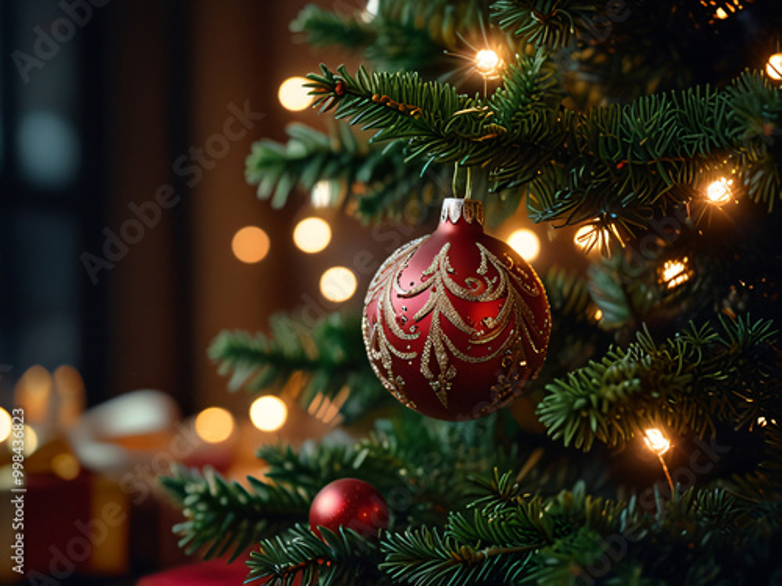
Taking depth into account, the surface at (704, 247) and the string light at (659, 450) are 105 mm apart.
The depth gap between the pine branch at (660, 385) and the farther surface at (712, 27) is 96 mm.
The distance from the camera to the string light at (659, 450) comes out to 479 mm.
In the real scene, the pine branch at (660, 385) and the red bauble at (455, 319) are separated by 88 mm, point to point.
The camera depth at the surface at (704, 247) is 511 mm.
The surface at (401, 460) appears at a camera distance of 570 mm.
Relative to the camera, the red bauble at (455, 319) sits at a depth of 440 mm.
